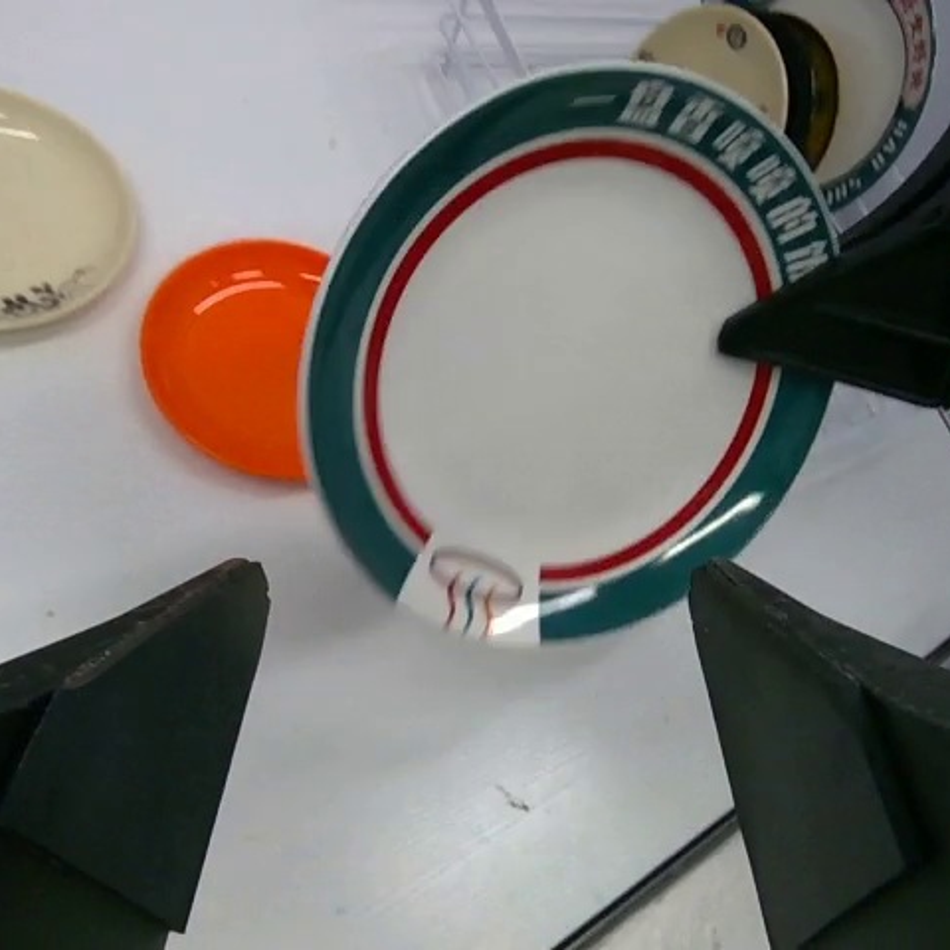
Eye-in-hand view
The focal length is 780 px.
Taken left-right from the claw, the orange-red plate at pixel (x=236, y=355) is located 146 millimeters to the left.
Projected onto the approach axis, the distance from the fingertips to the orange-red plate at pixel (x=236, y=355) comes to 249 millimeters.
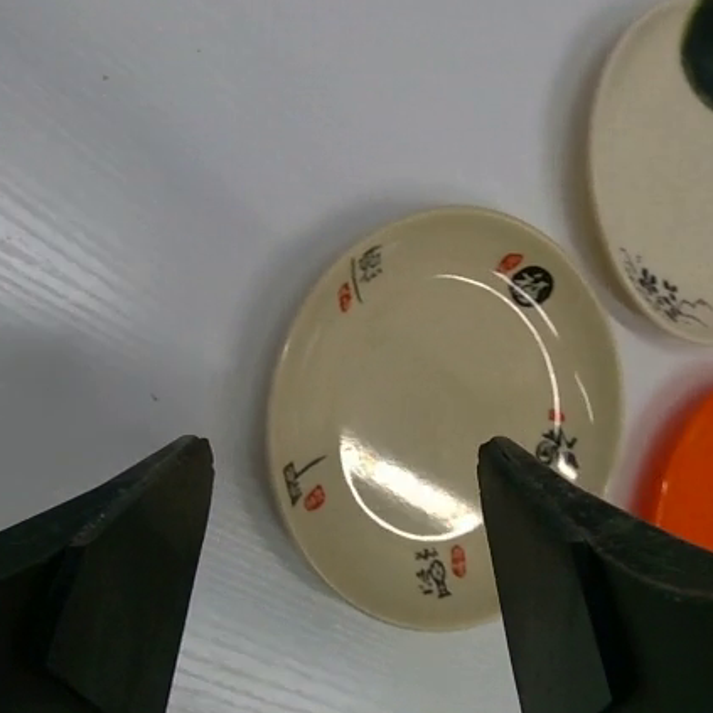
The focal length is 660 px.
Taken left-right from the claw, the black-patch plate at pixel (x=703, y=169) is located 159 millimeters to the right.
Projected onto the approach axis, the distance from the fingertips to the cream plate at pixel (x=445, y=415) comes to 61 millimeters.
